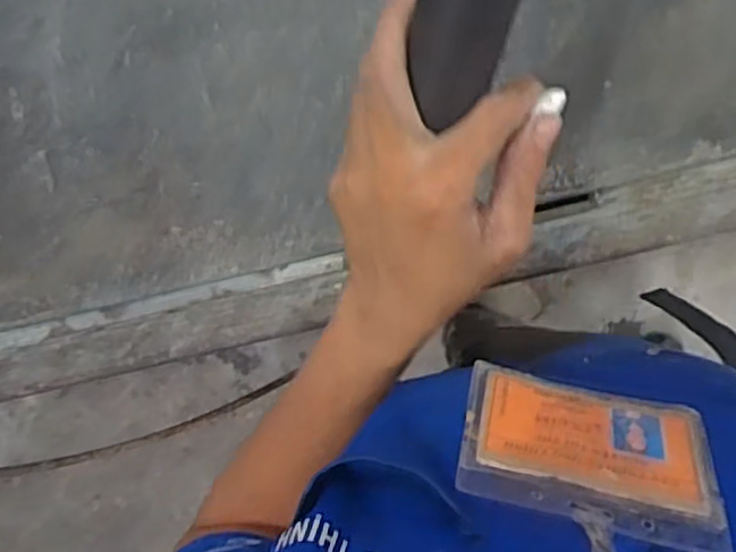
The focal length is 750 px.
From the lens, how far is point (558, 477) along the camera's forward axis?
0.284 meters

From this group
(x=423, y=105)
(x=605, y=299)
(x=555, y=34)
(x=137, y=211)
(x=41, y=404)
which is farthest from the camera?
(x=41, y=404)

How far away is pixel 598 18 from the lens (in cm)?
65.1

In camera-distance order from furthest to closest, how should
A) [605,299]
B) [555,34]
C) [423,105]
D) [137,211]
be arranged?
[605,299] → [137,211] → [555,34] → [423,105]

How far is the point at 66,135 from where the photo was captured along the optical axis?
742 mm

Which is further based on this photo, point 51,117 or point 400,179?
point 51,117

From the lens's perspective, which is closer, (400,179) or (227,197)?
(400,179)

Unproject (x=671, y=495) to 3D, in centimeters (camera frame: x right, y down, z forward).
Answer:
(11.7, 8.4, 28.1)

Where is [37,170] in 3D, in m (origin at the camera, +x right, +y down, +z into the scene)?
(-0.320, -0.102, 0.746)

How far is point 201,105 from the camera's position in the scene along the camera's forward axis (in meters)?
0.714

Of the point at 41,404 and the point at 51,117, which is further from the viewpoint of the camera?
the point at 41,404

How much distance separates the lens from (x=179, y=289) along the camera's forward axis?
0.734 metres

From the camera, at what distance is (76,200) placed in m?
0.748

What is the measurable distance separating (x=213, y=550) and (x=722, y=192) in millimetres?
524

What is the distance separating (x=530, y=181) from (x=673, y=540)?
0.511 feet

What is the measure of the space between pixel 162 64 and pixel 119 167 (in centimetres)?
10.5

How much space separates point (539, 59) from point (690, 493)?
457 mm

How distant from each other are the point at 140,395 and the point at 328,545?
4.523 feet

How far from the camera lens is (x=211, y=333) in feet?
2.407

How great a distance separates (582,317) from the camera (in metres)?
1.386

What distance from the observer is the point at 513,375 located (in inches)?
13.26

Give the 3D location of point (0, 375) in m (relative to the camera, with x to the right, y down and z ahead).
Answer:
(-0.382, 0.104, 0.789)

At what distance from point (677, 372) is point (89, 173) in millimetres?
574
